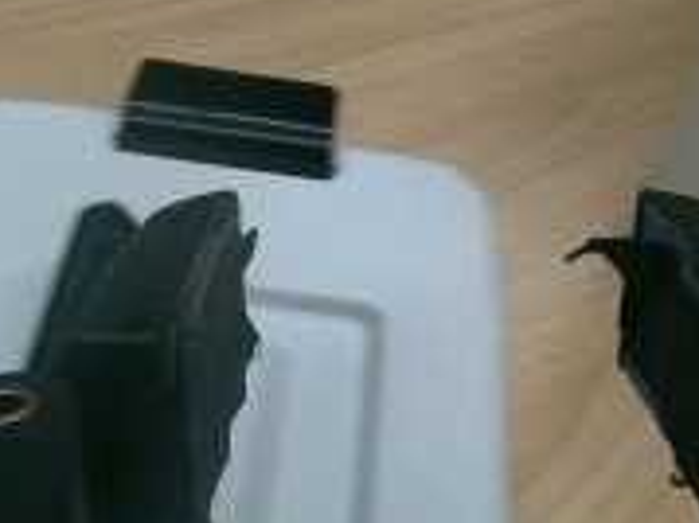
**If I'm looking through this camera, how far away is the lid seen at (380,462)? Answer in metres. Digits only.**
0.218

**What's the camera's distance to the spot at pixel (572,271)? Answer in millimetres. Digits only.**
297

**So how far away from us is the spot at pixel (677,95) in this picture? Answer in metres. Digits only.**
0.360

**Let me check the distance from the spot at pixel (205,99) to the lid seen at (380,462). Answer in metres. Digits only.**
0.124

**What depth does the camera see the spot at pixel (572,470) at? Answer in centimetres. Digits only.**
25.3

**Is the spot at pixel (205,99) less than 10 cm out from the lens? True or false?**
false

